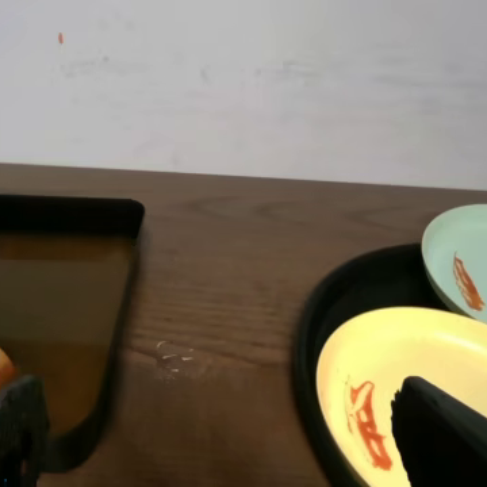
* **L/R of the tray near 42,229 w.r.t. gripper:** Left.
* **the yellow plate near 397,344 left-right relation to gripper:** Right.
* **the yellow plate distance along gripper axis:** 20 cm.
